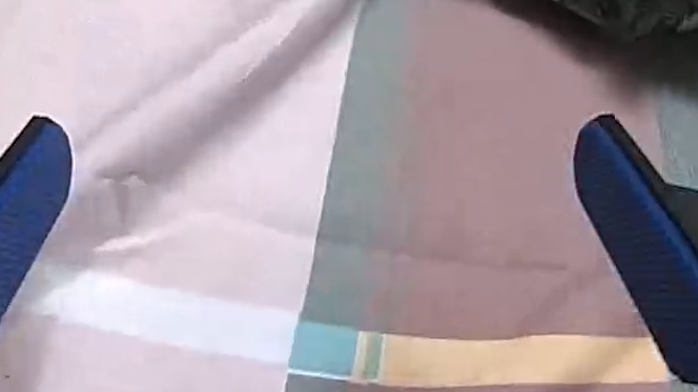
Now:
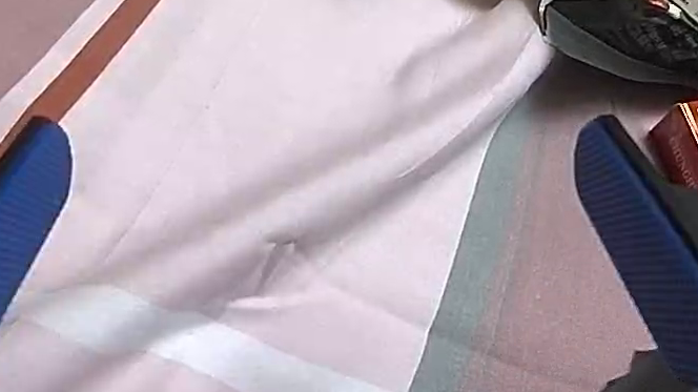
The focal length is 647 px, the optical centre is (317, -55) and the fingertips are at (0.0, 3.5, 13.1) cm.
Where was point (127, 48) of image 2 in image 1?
out of view
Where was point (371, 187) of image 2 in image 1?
[209, 99]
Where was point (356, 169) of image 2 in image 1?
[191, 84]
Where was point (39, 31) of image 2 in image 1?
out of view
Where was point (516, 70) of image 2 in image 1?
out of view
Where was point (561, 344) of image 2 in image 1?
[472, 225]
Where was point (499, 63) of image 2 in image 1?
out of view
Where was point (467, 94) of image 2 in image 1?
out of view
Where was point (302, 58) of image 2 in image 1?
out of view
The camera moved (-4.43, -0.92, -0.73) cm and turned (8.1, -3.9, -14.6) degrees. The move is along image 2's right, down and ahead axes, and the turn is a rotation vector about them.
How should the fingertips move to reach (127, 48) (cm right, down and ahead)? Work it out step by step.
Same point in image 1: out of view, so can't triangulate
Estimated depth: about 19.1 cm
Right of the camera: about -5.8 cm
Down from the camera: about 3.2 cm
From the fingertips = (right, down, depth) - fingertips = (-5.8, 3.2, 19.1) - (0.0, 3.5, 13.1) = (-5.8, -0.3, 6.0) cm
Is that point where the fingertips would close? no
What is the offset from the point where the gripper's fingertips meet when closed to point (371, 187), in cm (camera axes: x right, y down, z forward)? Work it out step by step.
Same point in image 1: (209, 99)
Lens distortion: small
Without the rotation = (209, 99) rotated by (-8.1, 3.9, 14.6) degrees = (202, 168)
Disparity in x = 202 - 371 = -169 px
Pixels from centre = 202 - 317 = -115 px
Depth = (focal length * move right - pixels from centre * move ahead) / disparity = (647 * (-4.43) - (-115) * (-0.73)) / (-169) = (-2866.21 - 83.95) / (-169) = -2950.16 / (-169) = 17.5 cm
Right of the camera: about 1.5 cm
Down from the camera: about 6.9 cm
From the fingertips = (right, down, depth) - fingertips = (1.5, 6.9, 17.5) - (0.0, 3.5, 13.1) = (1.5, 3.4, 4.4) cm
Is that point where the fingertips would close? no
